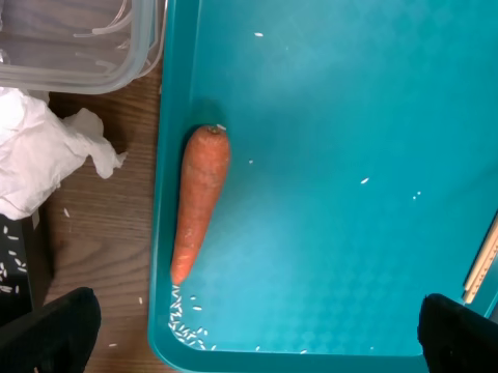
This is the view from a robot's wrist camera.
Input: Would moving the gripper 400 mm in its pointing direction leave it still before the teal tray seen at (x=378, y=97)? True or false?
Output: False
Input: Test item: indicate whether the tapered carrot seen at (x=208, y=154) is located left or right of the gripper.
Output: Left
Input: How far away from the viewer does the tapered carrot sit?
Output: Approx. 207 mm
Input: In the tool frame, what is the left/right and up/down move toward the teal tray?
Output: Right 81 mm, up 26 mm
